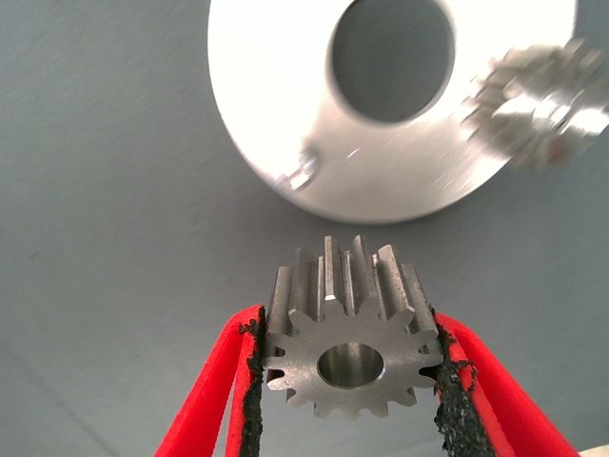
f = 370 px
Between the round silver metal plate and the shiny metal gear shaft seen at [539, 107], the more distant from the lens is the round silver metal plate.
